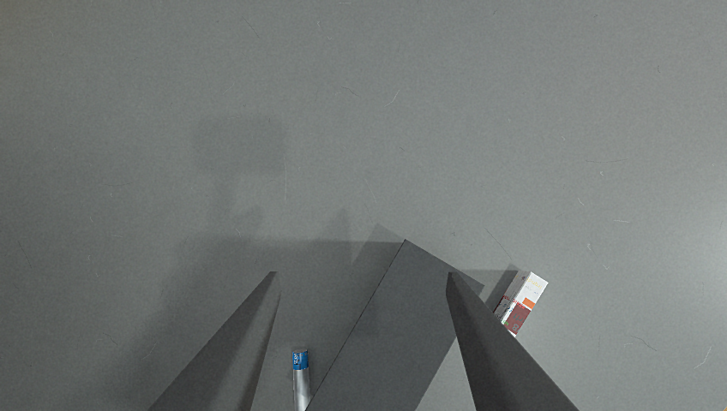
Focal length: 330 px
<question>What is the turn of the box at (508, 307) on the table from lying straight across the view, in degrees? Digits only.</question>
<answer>56</answer>
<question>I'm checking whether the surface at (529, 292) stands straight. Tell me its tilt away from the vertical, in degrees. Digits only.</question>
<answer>90</answer>
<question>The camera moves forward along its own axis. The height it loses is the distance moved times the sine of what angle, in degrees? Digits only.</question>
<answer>79</answer>
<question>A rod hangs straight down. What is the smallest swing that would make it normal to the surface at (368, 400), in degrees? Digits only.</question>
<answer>0</answer>
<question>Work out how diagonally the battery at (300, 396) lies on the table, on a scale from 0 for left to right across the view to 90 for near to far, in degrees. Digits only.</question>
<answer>85</answer>
